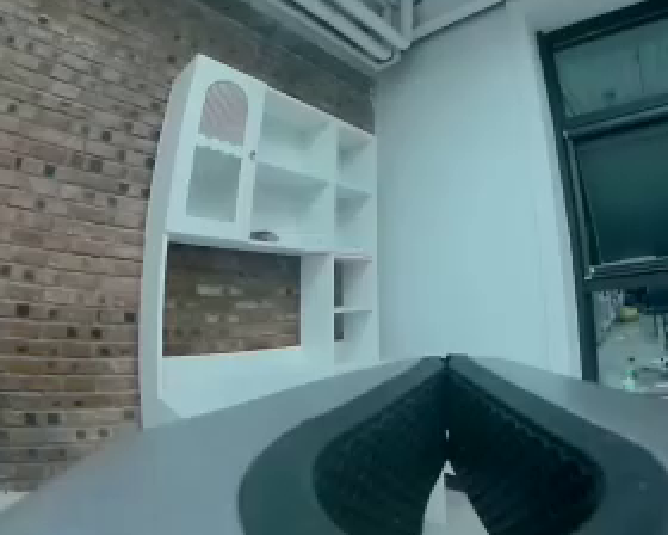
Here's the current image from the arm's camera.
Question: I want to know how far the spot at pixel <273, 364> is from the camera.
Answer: Looking through the camera, the spot at pixel <273, 364> is about 1.61 m away.

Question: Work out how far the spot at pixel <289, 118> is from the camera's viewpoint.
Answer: From where the picture was taken, the spot at pixel <289, 118> is about 1.60 m away.

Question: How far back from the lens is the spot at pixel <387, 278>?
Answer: The spot at pixel <387, 278> is at a depth of 2.04 m.

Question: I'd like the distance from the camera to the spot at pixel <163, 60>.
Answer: The estimated depth of the spot at pixel <163, 60> from the camera is 1.39 m.

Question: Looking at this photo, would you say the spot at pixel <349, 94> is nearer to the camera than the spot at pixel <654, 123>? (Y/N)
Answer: N.

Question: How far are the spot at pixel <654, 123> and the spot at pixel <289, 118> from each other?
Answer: A straight line from the spot at pixel <654, 123> to the spot at pixel <289, 118> would be 1.83 m long.

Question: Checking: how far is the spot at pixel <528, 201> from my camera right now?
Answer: Looking through the camera, the spot at pixel <528, 201> is about 1.46 m away.

